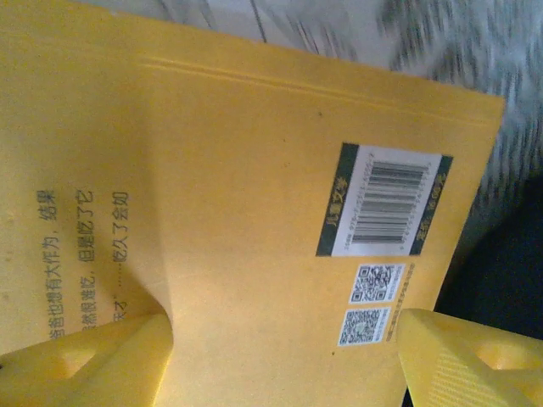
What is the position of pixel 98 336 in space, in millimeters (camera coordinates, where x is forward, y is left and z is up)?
(75, 40, -30)

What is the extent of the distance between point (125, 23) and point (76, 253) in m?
0.051

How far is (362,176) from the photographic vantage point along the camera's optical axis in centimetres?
9.1

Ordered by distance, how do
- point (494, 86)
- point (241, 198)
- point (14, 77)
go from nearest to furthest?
point (14, 77) → point (241, 198) → point (494, 86)

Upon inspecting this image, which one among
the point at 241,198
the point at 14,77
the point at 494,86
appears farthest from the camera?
the point at 494,86

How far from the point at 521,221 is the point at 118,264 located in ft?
0.496

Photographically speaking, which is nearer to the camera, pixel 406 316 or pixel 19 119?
pixel 19 119

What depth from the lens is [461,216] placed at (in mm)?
111

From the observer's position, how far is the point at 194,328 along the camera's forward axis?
9.1cm

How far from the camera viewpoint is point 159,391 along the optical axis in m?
0.095

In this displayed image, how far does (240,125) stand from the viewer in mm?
77

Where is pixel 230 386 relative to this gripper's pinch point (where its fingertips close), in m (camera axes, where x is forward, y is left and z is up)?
(0.009, 0.016, -0.023)

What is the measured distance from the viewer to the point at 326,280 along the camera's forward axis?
3.94 inches

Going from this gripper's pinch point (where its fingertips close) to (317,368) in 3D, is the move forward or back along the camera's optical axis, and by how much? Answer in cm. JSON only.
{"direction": "forward", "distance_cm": 1.8}

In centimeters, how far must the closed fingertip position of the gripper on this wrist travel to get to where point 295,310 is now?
0.8

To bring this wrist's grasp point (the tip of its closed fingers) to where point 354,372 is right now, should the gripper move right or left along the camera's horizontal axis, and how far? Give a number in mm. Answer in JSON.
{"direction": "right", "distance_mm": 27}

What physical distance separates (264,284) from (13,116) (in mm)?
69

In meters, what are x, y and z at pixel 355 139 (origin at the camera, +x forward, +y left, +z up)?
(0.087, -0.021, 0.017)

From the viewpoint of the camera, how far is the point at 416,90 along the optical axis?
0.088 m

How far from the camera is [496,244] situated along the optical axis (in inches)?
5.45

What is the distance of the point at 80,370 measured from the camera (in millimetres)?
62

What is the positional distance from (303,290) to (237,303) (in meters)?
0.020

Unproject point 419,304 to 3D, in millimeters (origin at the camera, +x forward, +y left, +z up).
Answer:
(117, -52, -36)

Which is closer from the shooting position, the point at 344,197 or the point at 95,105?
the point at 95,105

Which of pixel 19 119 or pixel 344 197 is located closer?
pixel 19 119

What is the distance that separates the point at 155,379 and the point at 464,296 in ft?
0.415
